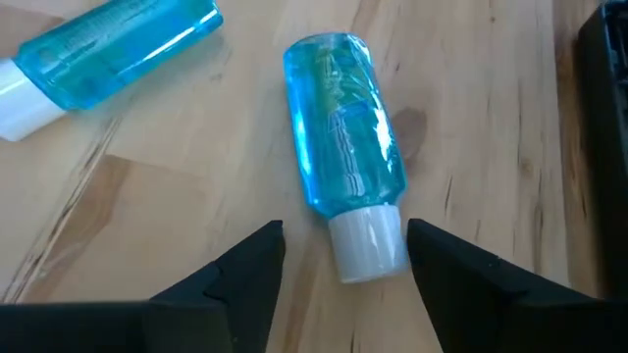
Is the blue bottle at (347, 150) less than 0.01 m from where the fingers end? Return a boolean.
false
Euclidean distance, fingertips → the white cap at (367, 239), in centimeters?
1.6 cm
